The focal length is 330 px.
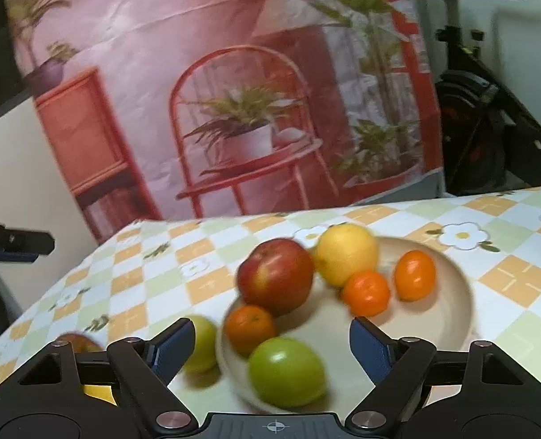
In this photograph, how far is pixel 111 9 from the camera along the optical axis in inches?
26.89

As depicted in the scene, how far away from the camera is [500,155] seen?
963 mm

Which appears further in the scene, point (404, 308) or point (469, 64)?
point (469, 64)

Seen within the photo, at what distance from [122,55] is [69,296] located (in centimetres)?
62.8

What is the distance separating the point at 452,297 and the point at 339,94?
872 millimetres

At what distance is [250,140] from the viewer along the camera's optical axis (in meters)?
0.924

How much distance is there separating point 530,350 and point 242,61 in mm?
899

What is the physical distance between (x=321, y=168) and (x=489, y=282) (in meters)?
0.814

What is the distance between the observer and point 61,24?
64.6cm

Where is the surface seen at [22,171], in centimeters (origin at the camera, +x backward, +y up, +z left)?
(-97.4, 19.9, 91.7)

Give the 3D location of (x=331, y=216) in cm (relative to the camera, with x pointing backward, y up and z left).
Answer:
(-43.6, 0.4, -8.1)

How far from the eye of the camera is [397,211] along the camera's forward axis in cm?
39.3

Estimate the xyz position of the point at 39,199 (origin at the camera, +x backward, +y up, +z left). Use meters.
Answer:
(-1.026, 0.091, 0.863)

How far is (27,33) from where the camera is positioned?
24.24 inches

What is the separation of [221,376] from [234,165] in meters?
0.750

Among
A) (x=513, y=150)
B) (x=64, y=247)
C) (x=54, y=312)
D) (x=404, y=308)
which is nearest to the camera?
(x=404, y=308)

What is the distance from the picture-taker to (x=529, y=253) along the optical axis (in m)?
0.239

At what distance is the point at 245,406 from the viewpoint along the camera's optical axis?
20.3 cm

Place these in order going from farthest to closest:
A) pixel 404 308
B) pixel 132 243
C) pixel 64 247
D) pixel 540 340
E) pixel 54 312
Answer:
pixel 64 247
pixel 132 243
pixel 54 312
pixel 404 308
pixel 540 340

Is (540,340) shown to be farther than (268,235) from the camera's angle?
No

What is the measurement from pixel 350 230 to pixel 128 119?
2.433 feet

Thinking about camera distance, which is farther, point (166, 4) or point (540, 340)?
point (166, 4)

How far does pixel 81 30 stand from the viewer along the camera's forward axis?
0.675 meters
